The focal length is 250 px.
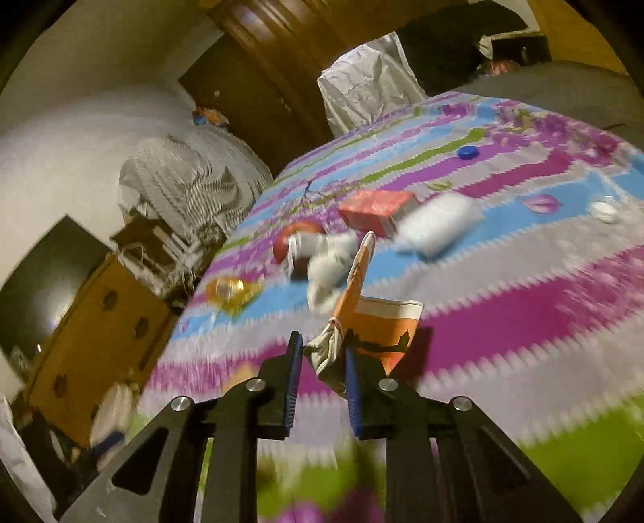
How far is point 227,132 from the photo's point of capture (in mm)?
2207

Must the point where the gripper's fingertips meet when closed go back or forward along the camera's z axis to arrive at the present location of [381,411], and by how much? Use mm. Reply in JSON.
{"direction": "back", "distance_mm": 63}

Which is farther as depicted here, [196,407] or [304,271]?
[304,271]

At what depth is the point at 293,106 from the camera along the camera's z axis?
175.0 centimetres

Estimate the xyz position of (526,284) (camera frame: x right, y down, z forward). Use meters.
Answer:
(0.155, 0.007, 0.140)

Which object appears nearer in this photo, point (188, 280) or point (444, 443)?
point (444, 443)

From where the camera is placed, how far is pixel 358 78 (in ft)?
3.815

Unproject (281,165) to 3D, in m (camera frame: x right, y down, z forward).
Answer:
(-0.442, -1.200, 2.527)

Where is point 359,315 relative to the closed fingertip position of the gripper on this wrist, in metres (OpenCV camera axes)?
(0.022, -0.012, 0.019)

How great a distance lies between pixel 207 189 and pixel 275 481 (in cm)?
162.4

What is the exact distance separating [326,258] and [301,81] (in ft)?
6.803

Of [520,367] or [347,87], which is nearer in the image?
[520,367]

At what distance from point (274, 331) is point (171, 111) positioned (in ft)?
9.547

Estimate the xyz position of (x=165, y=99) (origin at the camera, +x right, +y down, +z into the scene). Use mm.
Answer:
(-1754, -1981, 1840)

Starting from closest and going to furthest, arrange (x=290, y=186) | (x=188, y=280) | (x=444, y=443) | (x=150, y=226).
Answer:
(x=444, y=443) → (x=290, y=186) → (x=188, y=280) → (x=150, y=226)

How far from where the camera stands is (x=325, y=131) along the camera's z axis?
1.879 meters

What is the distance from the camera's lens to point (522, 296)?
136 mm

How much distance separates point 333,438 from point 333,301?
0.455 ft

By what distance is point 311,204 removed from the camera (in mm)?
538

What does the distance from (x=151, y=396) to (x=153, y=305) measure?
31.72 inches

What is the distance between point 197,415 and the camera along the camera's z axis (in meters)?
0.066

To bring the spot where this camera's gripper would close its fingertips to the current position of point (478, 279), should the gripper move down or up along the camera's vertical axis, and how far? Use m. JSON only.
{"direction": "up", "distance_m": 0.033}

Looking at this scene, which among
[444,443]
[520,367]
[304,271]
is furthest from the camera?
[304,271]

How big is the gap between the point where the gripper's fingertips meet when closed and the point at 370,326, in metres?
0.032

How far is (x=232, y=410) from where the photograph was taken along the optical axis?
0.211 feet

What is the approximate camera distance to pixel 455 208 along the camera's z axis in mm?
214

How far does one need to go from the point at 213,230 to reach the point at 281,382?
1473 millimetres
